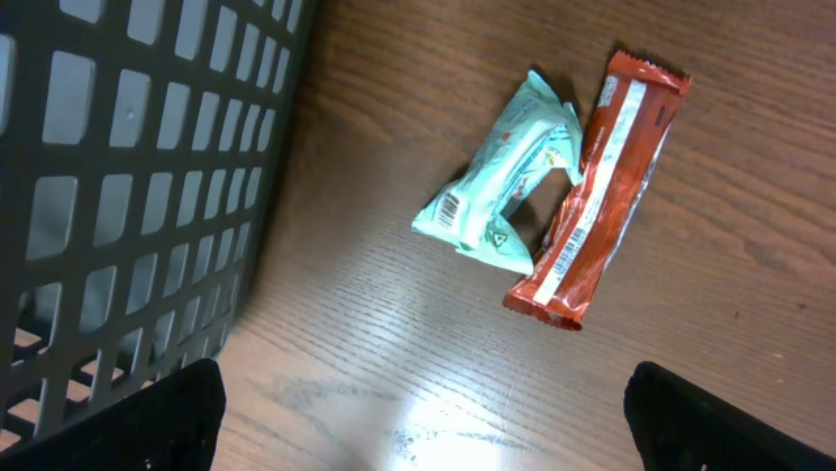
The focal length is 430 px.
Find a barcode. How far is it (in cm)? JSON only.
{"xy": [448, 204], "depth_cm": 26.2}
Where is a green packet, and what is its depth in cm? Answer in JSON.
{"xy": [532, 141], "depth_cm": 23.9}
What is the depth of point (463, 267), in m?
0.302
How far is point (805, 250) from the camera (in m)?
0.267
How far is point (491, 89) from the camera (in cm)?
28.3
